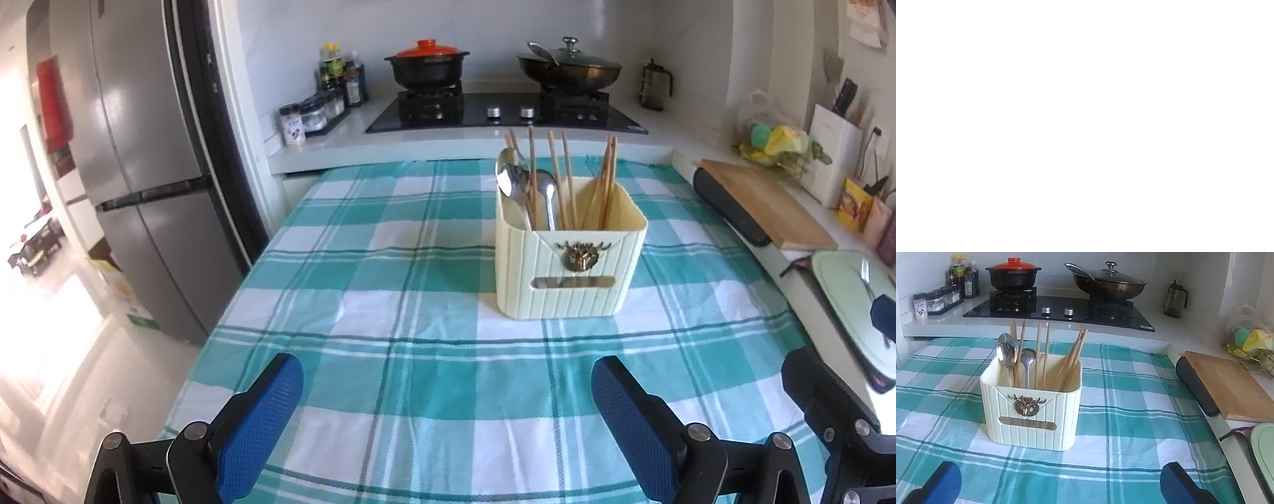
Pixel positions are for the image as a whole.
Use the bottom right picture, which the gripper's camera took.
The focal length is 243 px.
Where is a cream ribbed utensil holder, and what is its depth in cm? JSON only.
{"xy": [1033, 412], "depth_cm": 37.4}
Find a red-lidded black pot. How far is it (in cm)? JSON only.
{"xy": [1013, 272], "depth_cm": 90.9}
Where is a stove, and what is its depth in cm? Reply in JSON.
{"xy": [1059, 312], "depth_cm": 95.6}
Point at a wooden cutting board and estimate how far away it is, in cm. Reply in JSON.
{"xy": [1229, 388], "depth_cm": 48.7}
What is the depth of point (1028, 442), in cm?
41.5
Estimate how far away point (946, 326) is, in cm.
80.7
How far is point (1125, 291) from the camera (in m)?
0.882
